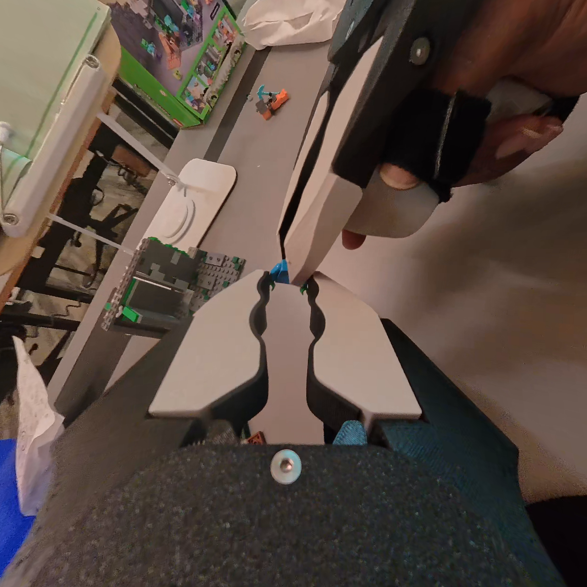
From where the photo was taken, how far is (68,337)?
202.3 cm

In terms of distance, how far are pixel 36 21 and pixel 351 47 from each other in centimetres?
36.5

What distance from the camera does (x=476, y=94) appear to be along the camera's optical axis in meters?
0.086

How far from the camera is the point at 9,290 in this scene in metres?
1.156

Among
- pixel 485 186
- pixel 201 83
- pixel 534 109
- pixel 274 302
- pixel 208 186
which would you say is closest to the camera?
pixel 534 109

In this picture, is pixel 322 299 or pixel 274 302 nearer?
pixel 322 299

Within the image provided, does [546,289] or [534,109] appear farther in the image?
[546,289]

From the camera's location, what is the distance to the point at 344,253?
240mm

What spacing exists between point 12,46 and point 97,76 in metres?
0.068

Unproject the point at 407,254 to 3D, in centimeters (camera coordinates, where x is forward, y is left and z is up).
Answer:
(20.9, -9.3, 3.2)

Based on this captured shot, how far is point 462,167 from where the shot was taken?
3.63 inches

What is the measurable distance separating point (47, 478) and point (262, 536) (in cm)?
51.4

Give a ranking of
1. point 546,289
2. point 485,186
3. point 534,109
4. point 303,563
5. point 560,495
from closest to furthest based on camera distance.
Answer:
point 303,563 → point 534,109 → point 560,495 → point 546,289 → point 485,186

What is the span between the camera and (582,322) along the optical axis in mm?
146

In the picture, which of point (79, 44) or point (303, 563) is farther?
point (79, 44)

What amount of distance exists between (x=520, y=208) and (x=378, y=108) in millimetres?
166

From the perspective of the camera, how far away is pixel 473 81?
0.084 metres

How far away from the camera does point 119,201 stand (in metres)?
2.559

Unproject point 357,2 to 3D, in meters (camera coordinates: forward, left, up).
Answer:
(0.104, -0.026, 0.119)

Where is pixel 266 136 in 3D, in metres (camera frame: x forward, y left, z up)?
(0.360, 0.039, 0.225)

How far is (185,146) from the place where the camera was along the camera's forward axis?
491 millimetres

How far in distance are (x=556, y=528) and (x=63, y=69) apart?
1.719 ft

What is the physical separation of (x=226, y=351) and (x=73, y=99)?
13.93 inches
